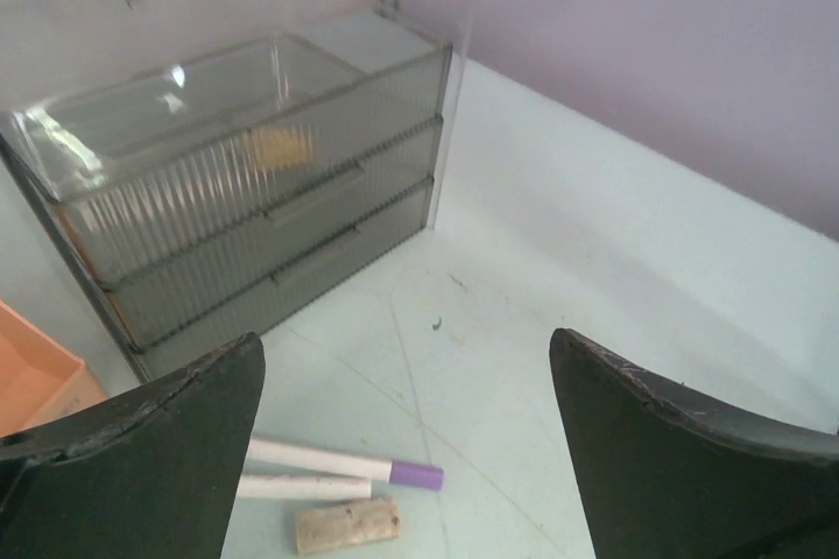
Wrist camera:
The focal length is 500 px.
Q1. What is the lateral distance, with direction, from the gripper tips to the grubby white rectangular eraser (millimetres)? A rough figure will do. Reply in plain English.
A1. The lateral shift required before the jaws line up with the grubby white rectangular eraser is 29 mm to the left.

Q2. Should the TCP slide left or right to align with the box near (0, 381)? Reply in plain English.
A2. Measured against the claw, the box near (0, 381) lies left.

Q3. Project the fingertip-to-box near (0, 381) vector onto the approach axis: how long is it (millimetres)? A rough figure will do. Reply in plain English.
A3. The forward distance from the fingertips along the tool axis to the box near (0, 381) is 60 mm.

